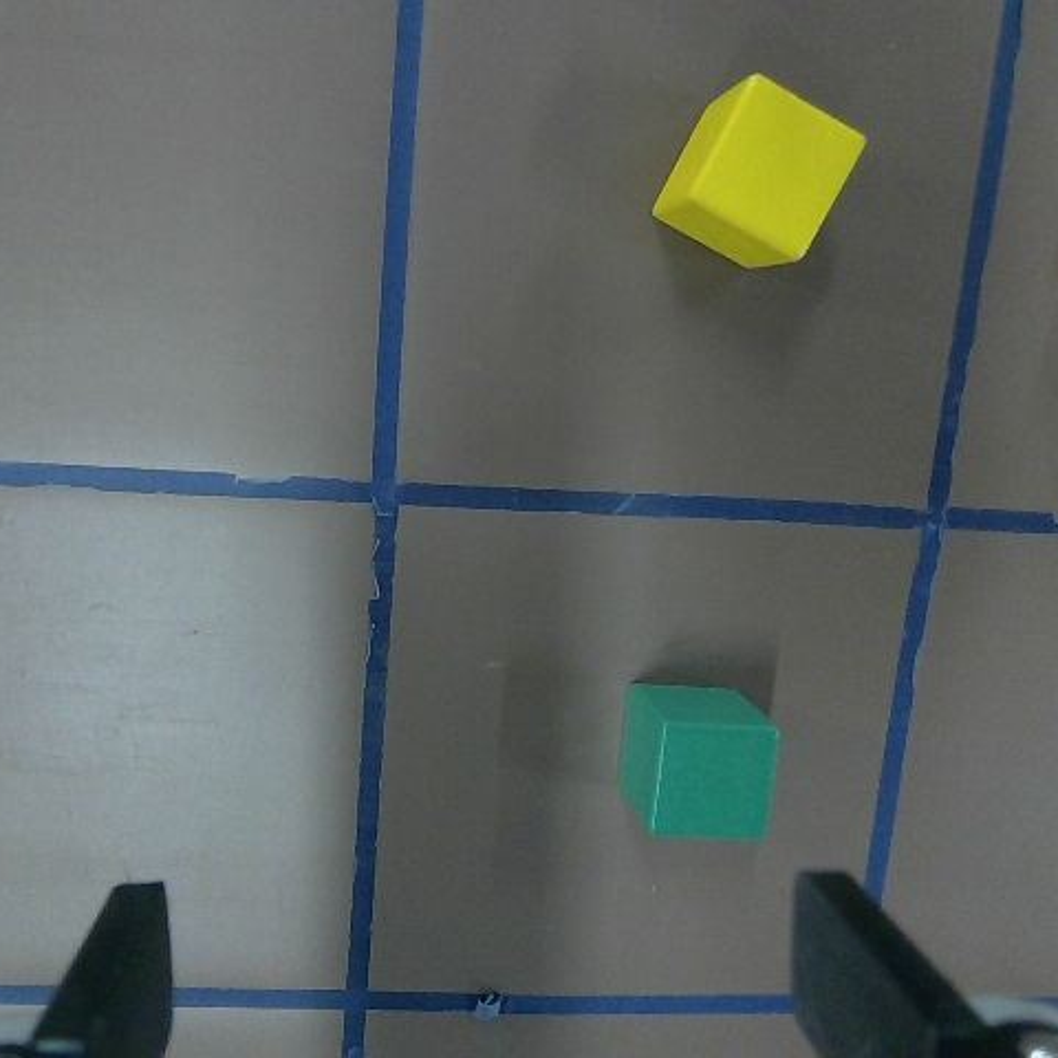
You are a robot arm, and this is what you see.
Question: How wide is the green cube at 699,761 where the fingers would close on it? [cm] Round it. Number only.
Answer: 6

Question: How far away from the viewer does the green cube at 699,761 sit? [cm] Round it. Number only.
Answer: 41

